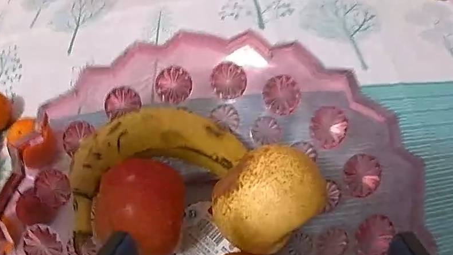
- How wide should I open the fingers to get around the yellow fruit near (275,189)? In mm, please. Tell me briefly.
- A gripper closing on the yellow fruit near (275,189) needs an opening of about 67mm.
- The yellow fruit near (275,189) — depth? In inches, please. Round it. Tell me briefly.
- From the viewpoint of this photo, the yellow fruit near (275,189) is 7in away.
